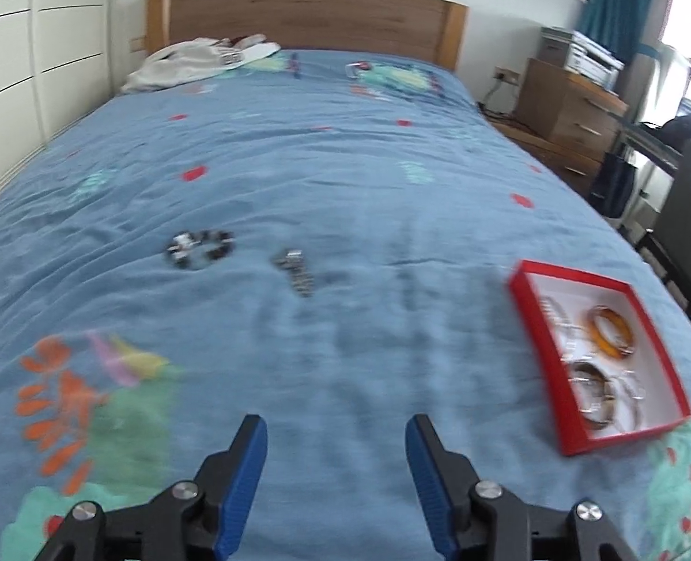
What distance separates the red box at column 521, row 290 from the camera? Tell me briefly.
=> Roughly 334 mm from the viewpoint.
Camera distance of the blue bedspread at column 342, row 185? Tell me briefly.
=> It's 478 mm away.
Find the real distance, not the image one, between the spot at column 114, row 311 and the blue bedspread at column 342, row 185. Tell me briefly.
=> It comes to 329 mm.
What is the depth value of the spot at column 401, row 550? Tell me briefly.
=> Somewhere near 167 mm.
Camera-to-spot at column 311, row 392 range? Tell me briefly.
=> About 246 mm from the camera.
How far from the camera would you say the spot at column 114, row 311 is? Tell me briefly.
=> Maybe 271 mm.
nearer the camera? the spot at column 504, row 448 or the spot at column 560, row 140
Tell me briefly.
=> I'd say the spot at column 504, row 448.
